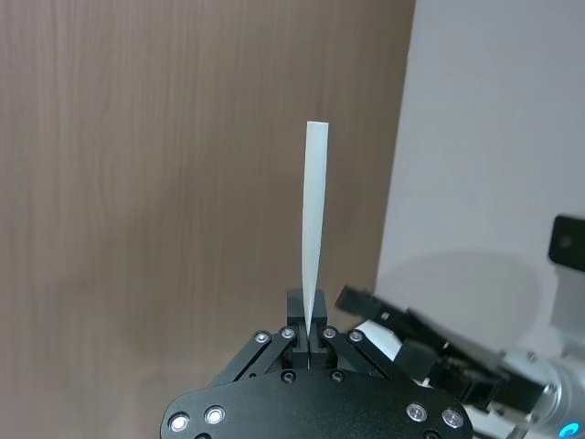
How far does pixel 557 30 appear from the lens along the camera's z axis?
2.029 feet

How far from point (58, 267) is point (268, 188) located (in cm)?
28.4

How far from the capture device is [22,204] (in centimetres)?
29.7

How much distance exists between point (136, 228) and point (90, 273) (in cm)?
6.2

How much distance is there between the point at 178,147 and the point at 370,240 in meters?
0.54

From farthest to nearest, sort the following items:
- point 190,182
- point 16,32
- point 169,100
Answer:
point 190,182
point 169,100
point 16,32

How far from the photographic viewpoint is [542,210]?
661 millimetres

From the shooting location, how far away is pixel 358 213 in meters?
0.76

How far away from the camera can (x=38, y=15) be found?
0.28 metres

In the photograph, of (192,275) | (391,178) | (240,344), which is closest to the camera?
(192,275)

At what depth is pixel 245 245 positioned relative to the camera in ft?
1.69

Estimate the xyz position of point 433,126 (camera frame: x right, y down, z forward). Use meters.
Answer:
(0.307, -0.205, 0.775)

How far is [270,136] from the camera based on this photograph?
510 millimetres

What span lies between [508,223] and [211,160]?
1.940ft

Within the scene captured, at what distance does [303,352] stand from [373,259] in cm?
73.3

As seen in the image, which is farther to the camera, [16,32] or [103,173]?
[103,173]

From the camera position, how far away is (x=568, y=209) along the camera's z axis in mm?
636

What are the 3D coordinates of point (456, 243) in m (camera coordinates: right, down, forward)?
(0.355, 0.048, 0.771)

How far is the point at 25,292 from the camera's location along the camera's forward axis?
31.2cm

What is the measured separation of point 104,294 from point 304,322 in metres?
0.29

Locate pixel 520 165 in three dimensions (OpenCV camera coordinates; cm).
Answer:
(43.4, -10.7, 67.6)

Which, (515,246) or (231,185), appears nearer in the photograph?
(231,185)

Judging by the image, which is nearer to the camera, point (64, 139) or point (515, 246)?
point (64, 139)
